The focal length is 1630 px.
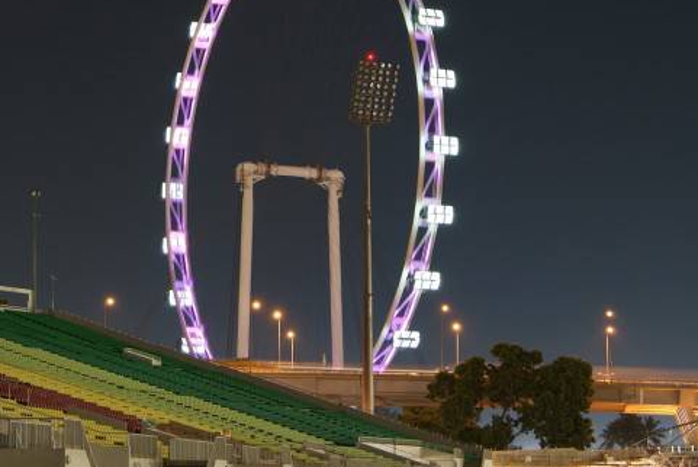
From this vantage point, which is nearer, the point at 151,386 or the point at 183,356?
the point at 151,386

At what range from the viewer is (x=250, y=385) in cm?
7586

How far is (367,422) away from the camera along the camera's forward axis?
75413 millimetres

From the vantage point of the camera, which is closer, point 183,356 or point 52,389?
point 52,389

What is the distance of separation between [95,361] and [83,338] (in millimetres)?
7135

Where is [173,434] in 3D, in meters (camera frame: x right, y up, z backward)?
(-5.36, -6.14, -49.77)

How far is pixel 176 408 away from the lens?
191 ft

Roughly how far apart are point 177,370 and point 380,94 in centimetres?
1588

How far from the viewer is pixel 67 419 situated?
3484 centimetres

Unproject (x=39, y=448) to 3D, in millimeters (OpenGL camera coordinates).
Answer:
(-6470, -4511, -34033)

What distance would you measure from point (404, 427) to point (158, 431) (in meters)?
31.7

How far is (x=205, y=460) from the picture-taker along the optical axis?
144 feet

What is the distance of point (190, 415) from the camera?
188 feet

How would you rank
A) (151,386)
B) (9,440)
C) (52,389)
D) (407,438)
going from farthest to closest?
(407,438)
(151,386)
(52,389)
(9,440)

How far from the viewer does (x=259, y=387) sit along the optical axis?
75.7 meters

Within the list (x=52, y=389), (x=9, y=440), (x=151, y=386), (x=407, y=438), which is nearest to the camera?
(x=9, y=440)

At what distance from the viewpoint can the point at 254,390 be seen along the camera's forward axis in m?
74.1

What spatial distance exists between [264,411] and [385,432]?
839cm

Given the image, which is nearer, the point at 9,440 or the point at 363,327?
the point at 9,440

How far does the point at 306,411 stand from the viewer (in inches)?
2841

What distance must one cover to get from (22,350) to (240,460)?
1609cm

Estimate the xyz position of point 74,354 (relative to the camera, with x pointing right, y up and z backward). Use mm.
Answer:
(-10944, -4838, -64801)

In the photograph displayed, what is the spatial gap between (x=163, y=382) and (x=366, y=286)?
11152 mm
